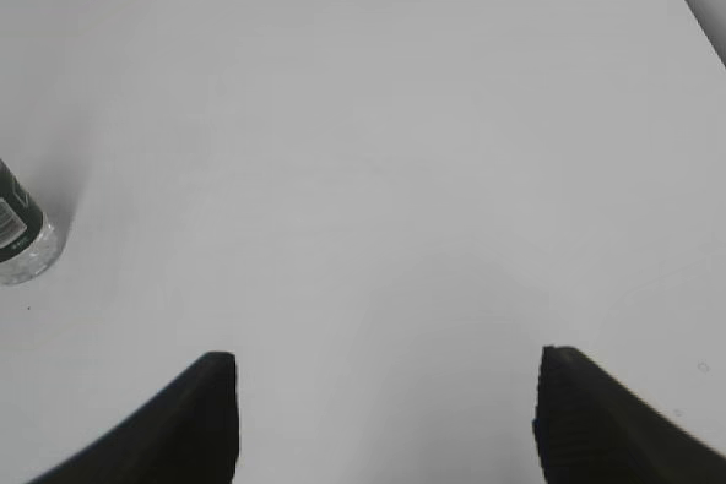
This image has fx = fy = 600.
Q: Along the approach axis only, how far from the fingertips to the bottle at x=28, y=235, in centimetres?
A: I'd say 28.3cm.
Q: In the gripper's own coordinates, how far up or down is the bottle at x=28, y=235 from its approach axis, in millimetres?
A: Go 74mm down.
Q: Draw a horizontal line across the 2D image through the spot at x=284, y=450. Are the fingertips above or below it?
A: The fingertips appear above the spot at x=284, y=450 in the 2D image.
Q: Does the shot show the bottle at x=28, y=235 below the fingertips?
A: No.
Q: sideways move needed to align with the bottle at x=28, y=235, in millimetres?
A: About 235mm left, I think.
